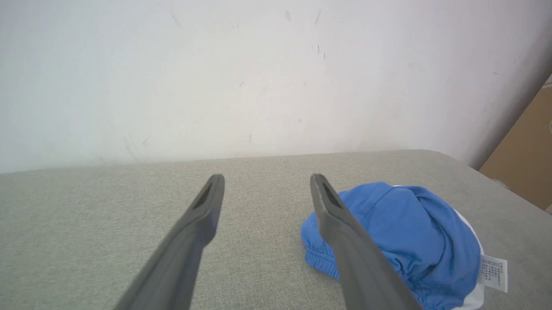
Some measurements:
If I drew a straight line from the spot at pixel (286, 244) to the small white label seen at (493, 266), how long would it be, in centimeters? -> 19.9
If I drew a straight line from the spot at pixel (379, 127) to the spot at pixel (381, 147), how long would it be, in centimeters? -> 8.3
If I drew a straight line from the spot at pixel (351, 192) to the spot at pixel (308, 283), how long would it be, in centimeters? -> 10.7
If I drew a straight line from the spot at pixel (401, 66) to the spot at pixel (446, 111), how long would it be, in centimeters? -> 29.6
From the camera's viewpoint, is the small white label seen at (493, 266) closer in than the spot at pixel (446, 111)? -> Yep.
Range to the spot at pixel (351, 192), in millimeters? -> 248
